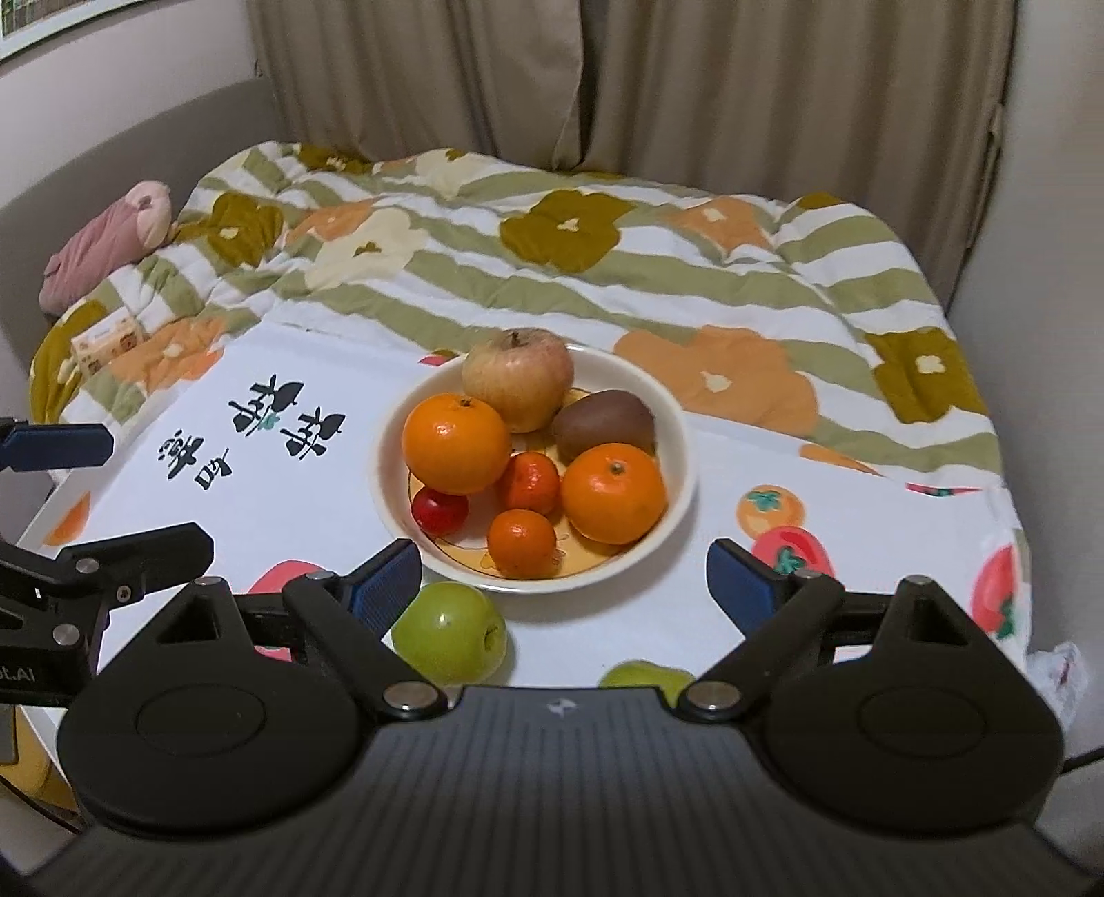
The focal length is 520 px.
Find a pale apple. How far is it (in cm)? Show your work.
Position in the image: (518, 377)
Opposite edges: (486, 343), (561, 407)
Apparent size = √((561 − 486)² + (407 − 343)²) = 99 px
Physical size ≈ 6.2 cm
Depth = focal length × physical size / apparent size = 520 × 6.2 / 99 = 32.6 cm
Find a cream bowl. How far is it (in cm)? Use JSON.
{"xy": [679, 442], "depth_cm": 31.5}
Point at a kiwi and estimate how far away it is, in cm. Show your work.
Position in the image: (606, 425)
Opposite edges: (551, 433), (652, 416)
Apparent size = √((652 − 551)² + (433 − 416)²) = 102 px
Physical size ≈ 6.5 cm
Depth = focal length × physical size / apparent size = 520 × 6.5 / 102 = 33.1 cm
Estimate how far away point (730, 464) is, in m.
0.340
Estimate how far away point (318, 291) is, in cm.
86.7
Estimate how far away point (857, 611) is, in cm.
8.0
